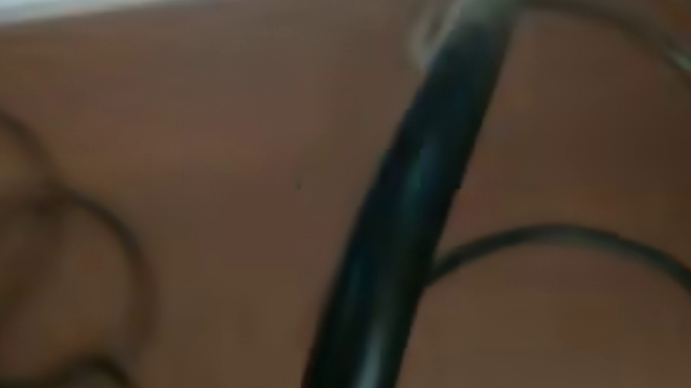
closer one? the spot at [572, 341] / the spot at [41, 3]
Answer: The spot at [572, 341]
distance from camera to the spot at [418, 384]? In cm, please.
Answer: 52 cm
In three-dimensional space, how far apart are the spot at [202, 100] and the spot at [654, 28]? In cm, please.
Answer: 34 cm
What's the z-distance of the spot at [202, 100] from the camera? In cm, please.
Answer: 59 cm
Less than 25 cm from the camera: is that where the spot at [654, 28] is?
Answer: No
